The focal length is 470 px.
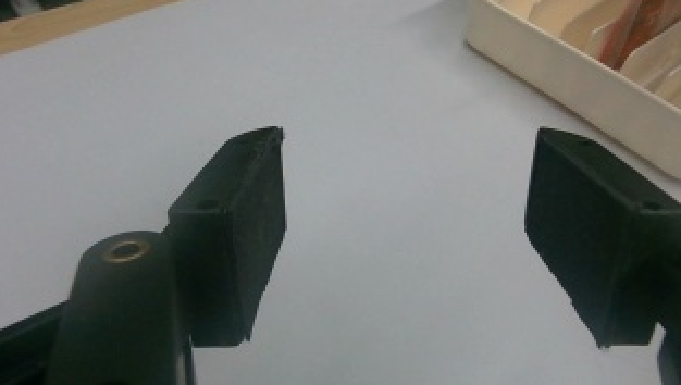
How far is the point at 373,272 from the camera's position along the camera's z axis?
251mm

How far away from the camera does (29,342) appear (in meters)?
0.07

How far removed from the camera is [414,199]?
0.931ft

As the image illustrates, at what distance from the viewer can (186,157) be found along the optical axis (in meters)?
0.29

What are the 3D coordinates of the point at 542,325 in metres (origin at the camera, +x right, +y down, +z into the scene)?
(0.104, 0.068, 0.235)

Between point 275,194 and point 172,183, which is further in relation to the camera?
point 172,183

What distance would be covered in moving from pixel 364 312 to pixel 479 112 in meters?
0.18

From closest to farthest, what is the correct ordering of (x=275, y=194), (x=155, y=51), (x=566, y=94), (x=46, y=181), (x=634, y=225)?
(x=634, y=225)
(x=275, y=194)
(x=46, y=181)
(x=566, y=94)
(x=155, y=51)

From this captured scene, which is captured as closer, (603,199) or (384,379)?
(603,199)

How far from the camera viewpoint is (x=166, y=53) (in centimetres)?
36.2

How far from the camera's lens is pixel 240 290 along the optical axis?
83 millimetres

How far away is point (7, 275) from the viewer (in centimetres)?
24.0

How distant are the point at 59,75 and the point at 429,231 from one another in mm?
274

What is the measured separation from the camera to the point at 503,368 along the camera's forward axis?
0.22 meters

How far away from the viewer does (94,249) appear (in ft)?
0.26

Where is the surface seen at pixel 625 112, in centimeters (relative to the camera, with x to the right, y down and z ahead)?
(18.8, -5.3, 29.6)

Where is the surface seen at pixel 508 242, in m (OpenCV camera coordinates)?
(0.097, 0.029, 0.267)

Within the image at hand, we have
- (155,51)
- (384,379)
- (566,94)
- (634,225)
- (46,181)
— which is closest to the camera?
(634,225)

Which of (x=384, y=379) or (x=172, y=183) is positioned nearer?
(x=384, y=379)

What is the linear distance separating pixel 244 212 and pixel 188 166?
0.22 meters

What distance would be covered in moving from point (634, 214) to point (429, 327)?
0.17m

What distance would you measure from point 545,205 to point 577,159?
0.046 feet

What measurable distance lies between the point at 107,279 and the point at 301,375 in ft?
0.53
